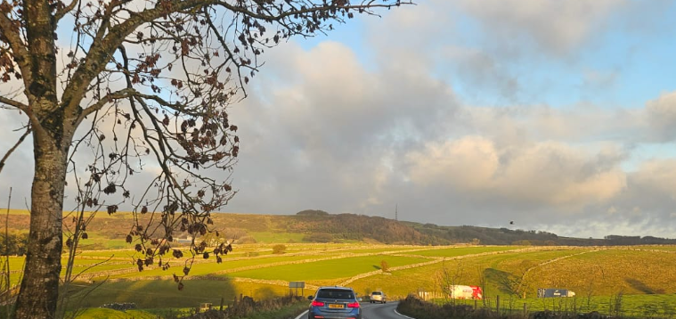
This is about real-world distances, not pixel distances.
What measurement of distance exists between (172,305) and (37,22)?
58.7 meters

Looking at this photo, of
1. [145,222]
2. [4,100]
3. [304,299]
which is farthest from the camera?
[304,299]

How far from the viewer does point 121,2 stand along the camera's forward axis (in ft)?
22.3

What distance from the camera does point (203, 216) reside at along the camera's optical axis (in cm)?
710

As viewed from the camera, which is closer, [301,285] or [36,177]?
[36,177]

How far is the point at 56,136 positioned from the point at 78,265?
3022mm

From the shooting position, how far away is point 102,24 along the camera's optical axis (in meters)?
7.26

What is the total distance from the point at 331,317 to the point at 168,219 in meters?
13.6

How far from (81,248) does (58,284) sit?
51 cm

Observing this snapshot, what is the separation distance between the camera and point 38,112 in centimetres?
647

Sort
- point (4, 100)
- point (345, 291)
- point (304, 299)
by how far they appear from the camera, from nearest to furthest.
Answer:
point (4, 100) < point (345, 291) < point (304, 299)

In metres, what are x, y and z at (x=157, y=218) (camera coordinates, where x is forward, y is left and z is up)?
(7.45, 2.50, -0.82)

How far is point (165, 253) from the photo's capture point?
257 inches

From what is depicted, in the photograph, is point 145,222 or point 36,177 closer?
point 36,177

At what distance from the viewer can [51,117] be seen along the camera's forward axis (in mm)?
6519

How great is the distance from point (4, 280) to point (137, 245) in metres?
1.43

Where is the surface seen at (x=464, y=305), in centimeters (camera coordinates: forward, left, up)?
(2739, -646, -742)

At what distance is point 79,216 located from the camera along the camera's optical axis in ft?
19.4

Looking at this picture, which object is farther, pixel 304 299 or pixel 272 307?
pixel 304 299

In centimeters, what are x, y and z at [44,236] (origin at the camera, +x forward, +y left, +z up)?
(633, 345, -90)

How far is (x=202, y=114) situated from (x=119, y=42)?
4.82ft

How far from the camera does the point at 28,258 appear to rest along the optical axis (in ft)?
20.5

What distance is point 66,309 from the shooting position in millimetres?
6596
